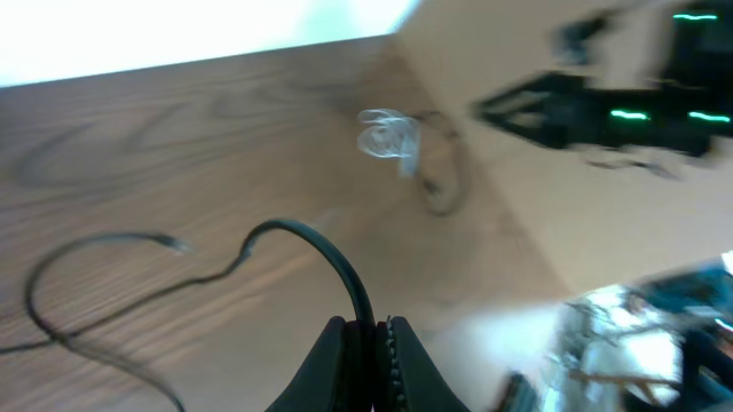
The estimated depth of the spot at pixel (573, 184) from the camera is 84.0 centimetres.
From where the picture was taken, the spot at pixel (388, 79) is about 86.0 centimetres away.
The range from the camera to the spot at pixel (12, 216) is 36.1 centimetres.
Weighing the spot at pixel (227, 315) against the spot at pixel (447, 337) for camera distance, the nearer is the spot at pixel (227, 315).
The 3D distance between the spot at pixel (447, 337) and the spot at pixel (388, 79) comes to 57.1 centimetres.
